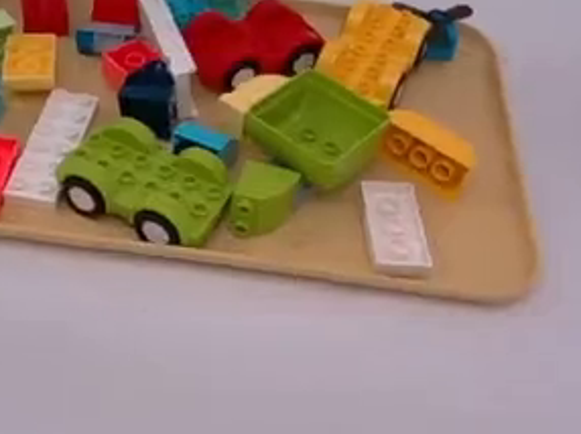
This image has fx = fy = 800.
<question>Not the length, the width: how wide is the green box-shaped block located at (313, 124) in mm? Number only.</question>
<answer>73</answer>
<question>Camera distance of the green box-shaped block located at (313, 124) in mm? Number only.</question>
<answer>493</answer>
